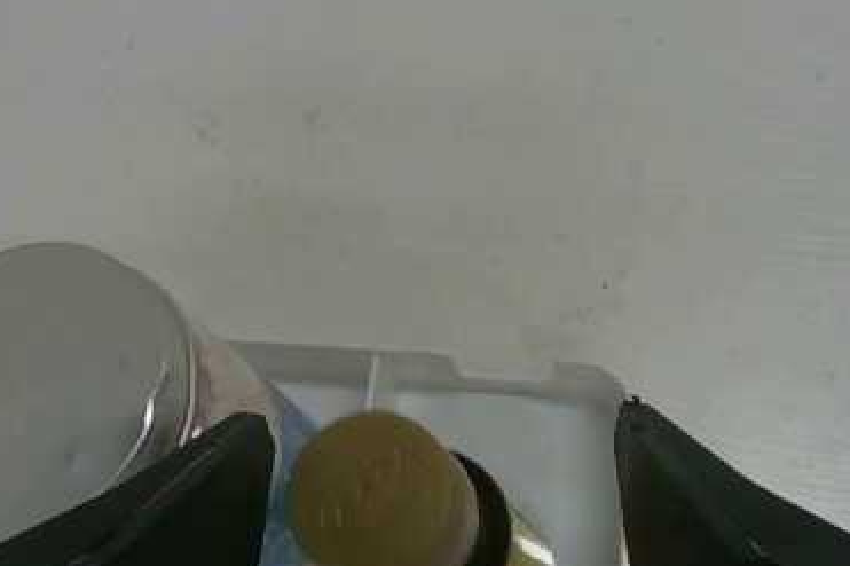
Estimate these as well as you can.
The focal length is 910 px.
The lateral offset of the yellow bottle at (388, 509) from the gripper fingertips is 8 millimetres to the left.
